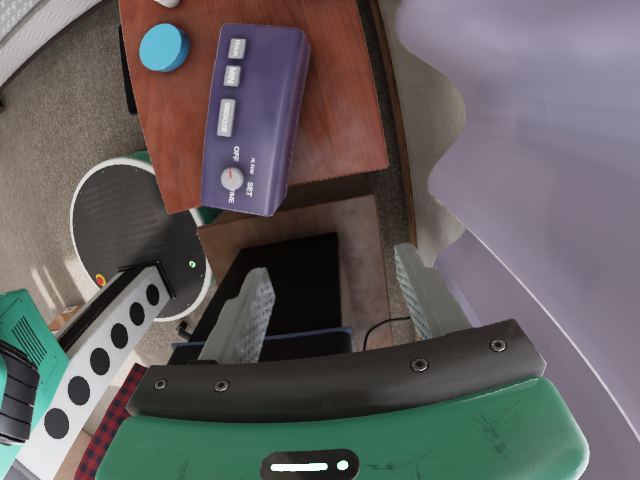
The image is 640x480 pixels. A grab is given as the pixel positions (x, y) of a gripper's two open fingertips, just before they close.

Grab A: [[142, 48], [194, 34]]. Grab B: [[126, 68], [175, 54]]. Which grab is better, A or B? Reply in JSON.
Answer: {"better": "A", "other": "finger_hits_object"}

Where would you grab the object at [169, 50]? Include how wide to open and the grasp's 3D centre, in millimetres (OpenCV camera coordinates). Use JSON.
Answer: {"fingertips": [[155, 77], [180, 20]], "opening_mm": 89, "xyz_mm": [-212, -266, 329]}

